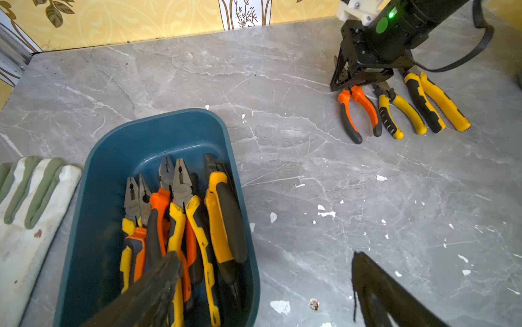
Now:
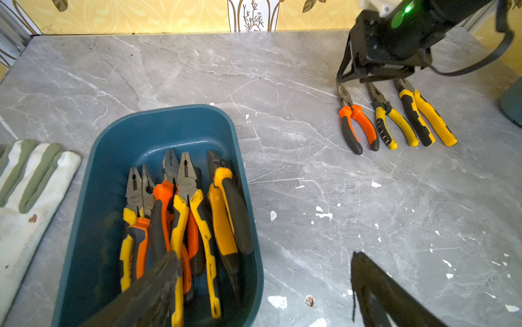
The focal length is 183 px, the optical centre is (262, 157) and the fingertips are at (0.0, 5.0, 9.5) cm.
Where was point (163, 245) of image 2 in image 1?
[159, 255]
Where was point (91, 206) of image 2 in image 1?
[89, 218]
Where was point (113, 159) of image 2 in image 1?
[109, 169]
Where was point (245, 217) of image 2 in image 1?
[239, 223]
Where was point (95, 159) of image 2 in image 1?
[90, 172]
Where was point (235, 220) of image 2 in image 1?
[228, 226]
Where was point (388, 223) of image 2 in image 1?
[396, 218]
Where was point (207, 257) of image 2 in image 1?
[205, 264]
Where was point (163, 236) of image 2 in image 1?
[160, 246]
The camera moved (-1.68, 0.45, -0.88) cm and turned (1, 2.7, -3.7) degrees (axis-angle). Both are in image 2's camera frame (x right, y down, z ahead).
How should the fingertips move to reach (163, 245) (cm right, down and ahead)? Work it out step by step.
Same point in image 1: (159, 255)
Lens distortion: small
With the camera's turn undone = (159, 255) rotated by (-1, -2.7, 3.7) degrees = (140, 255)
Parallax in x = 140 - 163 = -23 px
Pixels from centre = 140 - 262 = -122 px
Depth = (focal length * move right - pixels from centre * move ahead) / parallax = (183 * (-1.68) - (-122) * (-0.88)) / (-23) = (-307.44 - 107.36) / (-23) = -414.8 / (-23) = 18.0 cm
Right of the camera ≈ -9.8 cm
Down from the camera ≈ 8.1 cm
From the fingertips = (right, down, depth) - fingertips = (-9.8, 8.1, 18.0) - (0.0, 5.0, 9.5) = (-9.8, 3.1, 8.5) cm
Is that point where the fingertips would close? no
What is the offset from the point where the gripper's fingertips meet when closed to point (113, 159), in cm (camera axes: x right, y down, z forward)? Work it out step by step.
Same point in image 1: (109, 169)
Lens distortion: small
With the camera's turn undone = (109, 169) rotated by (-1, -2.7, 3.7) degrees = (93, 162)
Parallax in x = 93 - 113 = -20 px
Pixels from centre = 93 - 262 = -169 px
Depth = (focal length * move right - pixels from centre * move ahead) / parallax = (183 * (-1.68) - (-169) * (-0.88)) / (-20) = (-307.44 - 148.72) / (-20) = -456.16 / (-20) = 22.8 cm
Right of the camera = (x - centre x) * depth / focal length = (113 - 262) * 22.8 / 183 = -18.6 cm
Down from the camera = (y - centre y) * depth / focal length = (159 - 157) * 22.8 / 183 = 0.2 cm
From the fingertips = (right, down, depth) - fingertips = (-18.6, 0.2, 22.8) - (0.0, 5.0, 9.5) = (-18.6, -4.8, 13.3) cm
Is that point where the fingertips would close? no
